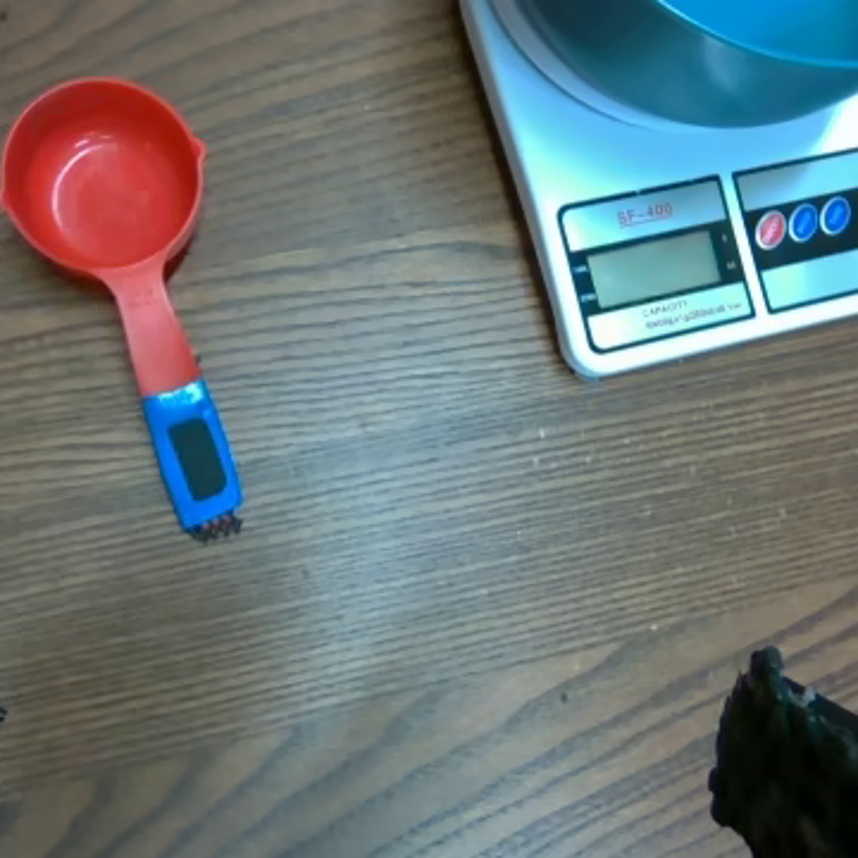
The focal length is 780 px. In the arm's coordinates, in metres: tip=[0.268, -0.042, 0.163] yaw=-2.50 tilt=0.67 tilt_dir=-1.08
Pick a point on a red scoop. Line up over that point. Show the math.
Red scoop: at (103, 146)
Spot straight below the gripper: (299, 632)
Error right in the image ≈ -0.075 m
Error up in the image ≈ 0.166 m
Image right, in the arm's axes = (cos(yaw), sin(yaw)) = (cos(-2.50), sin(-2.50)) = (-0.801, -0.598)
Image up, in the arm's axes = (-sin(yaw), cos(yaw)) = (0.598, -0.801)
Move = error right · image right + error up · image up = -0.075 · (-0.801, -0.598) + 0.166 · (0.598, -0.801) = (0.159, -0.088) m
New position = tip + move = (0.268, -0.042) + (0.159, -0.088) = (0.427, -0.130) m
Length of the move = √(0.159² + (-0.088)²) = 0.182 m
Lined up before the move (within 0.02 m)? 0.182 ≥ 0.02, so no
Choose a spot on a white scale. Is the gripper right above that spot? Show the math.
White scale: at (728, 237)
Spot straight below the gripper: (299, 632)
Error right in the image ≈ 0.155 m
Error up in the image ≈ 0.146 m
Image right, in the arm's axes = (cos(yaw), sin(yaw)) = (cos(-2.50), sin(-2.50)) = (-0.801, -0.598)
Image up, in the arm's axes = (-sin(yaw), cos(yaw)) = (0.598, -0.801)
Move = error right · image right + error up · image up = 0.155 · (-0.801, -0.598) + 0.146 · (0.598, -0.801) = (-0.037, -0.210) m
New position = tip + move = (0.268, -0.042) + (-0.037, -0.210) = (0.231, -0.252) m
Length of the move = √((-0.037)² + (-0.210)²) = 0.213 m
Lined up (within 0.02 m)? 0.213 ≥ 0.02, so no
